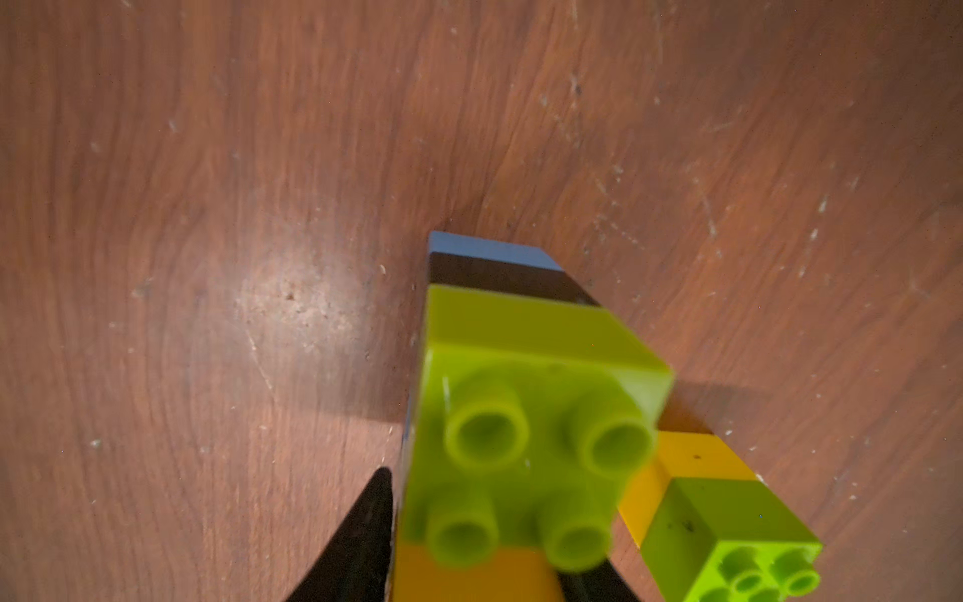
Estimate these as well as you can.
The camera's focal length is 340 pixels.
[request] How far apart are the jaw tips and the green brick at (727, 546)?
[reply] Distance is 6.6 cm.
